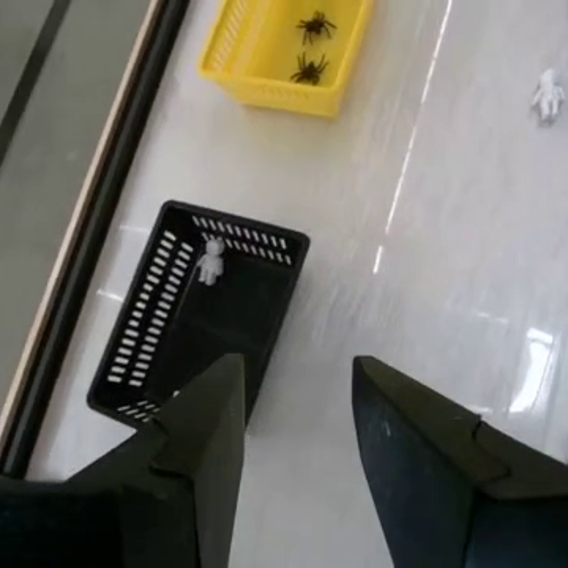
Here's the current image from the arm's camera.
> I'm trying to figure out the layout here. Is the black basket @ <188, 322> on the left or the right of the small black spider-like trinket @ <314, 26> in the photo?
Left
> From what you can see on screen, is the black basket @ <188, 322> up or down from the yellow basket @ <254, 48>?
Down
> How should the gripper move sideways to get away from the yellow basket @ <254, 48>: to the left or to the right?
Right
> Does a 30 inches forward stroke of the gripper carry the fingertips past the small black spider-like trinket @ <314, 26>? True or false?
True
